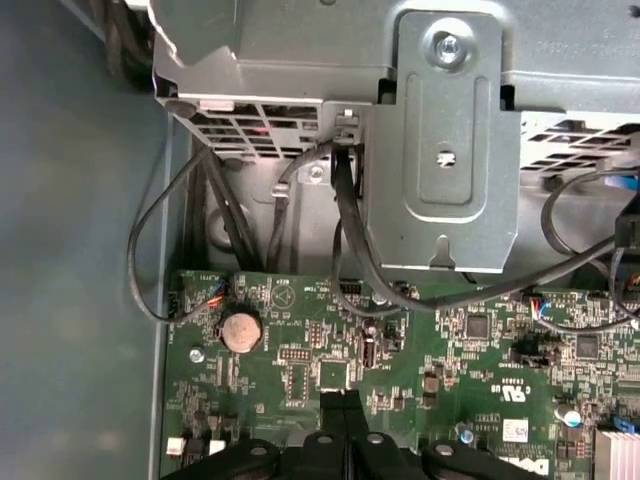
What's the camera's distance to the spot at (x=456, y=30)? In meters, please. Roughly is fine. 0.13 m
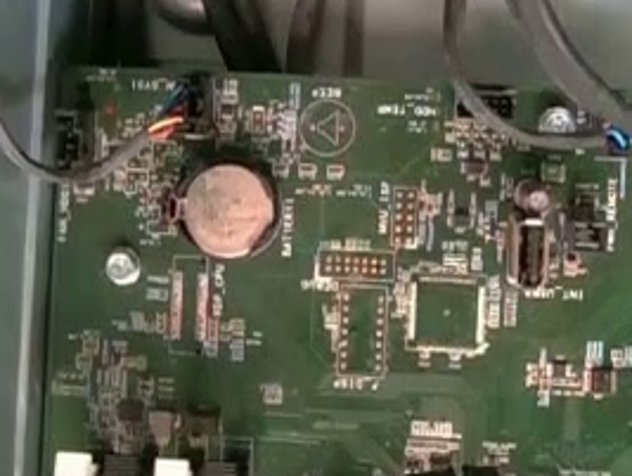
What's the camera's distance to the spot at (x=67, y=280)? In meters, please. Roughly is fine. 0.22 m
